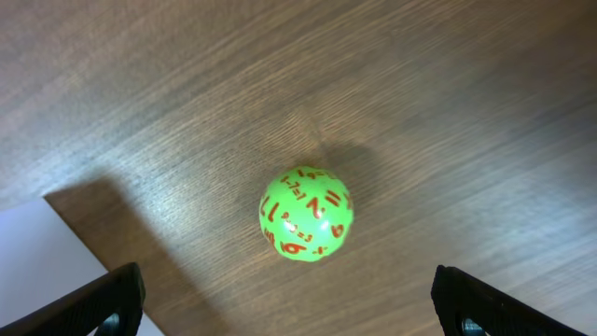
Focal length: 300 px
[request] How far does the camera sit from point (64, 230)?
[reply] 251 mm
[request] How far does the camera sit from point (139, 167)?
[reply] 247 mm
[request] How far does the camera sit from point (419, 201)?
[reply] 246 mm
[request] How far does the camera sit from point (504, 237)?
[reply] 250 mm
[request] How far does the camera sit from point (454, 321)?
[reply] 84 mm
